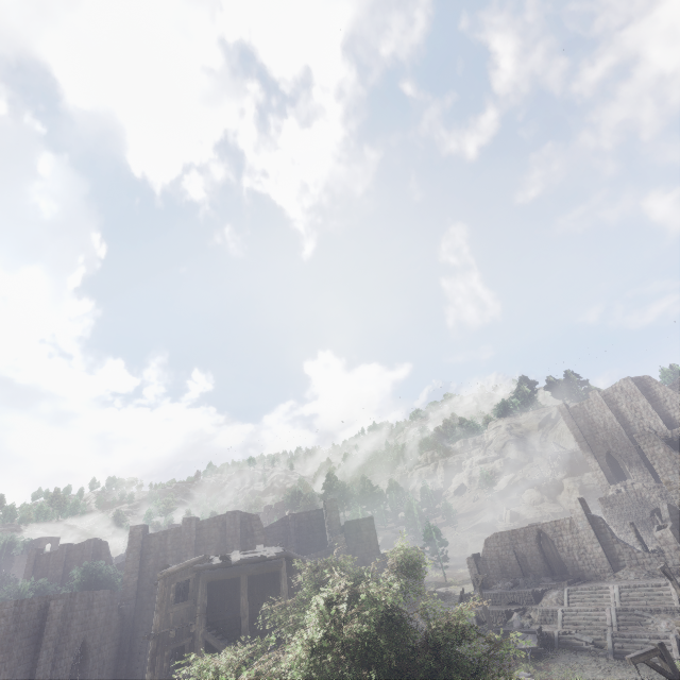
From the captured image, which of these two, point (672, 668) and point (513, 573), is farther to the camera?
point (513, 573)

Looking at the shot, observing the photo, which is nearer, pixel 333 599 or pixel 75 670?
pixel 333 599

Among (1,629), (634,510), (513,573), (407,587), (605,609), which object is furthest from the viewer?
(634,510)

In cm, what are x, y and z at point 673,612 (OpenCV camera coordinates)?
(2166, 1772, 2211)

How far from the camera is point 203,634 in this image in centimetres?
1795

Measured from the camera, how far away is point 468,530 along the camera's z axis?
7438 centimetres

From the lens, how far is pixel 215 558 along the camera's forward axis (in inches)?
818

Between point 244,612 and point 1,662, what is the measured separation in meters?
13.5

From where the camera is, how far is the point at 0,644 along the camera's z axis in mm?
18719

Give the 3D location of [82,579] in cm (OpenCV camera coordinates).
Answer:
(-3086, 2869, 4072)

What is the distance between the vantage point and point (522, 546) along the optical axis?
3575 cm

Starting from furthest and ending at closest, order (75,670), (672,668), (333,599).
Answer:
(75,670) > (672,668) > (333,599)

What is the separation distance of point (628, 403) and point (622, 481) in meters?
10.5

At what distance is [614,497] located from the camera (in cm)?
4272

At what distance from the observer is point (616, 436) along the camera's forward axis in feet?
152

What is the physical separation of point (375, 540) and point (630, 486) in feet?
108

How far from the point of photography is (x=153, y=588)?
3103 centimetres

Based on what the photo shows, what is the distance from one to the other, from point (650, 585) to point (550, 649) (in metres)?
8.64

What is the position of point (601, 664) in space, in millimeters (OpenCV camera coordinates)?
(16441, 20377, 21344)

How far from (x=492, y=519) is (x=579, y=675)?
61528mm

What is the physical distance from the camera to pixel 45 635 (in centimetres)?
2127

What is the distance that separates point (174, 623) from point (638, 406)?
182 ft

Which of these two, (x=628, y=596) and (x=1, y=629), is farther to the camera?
(x=628, y=596)
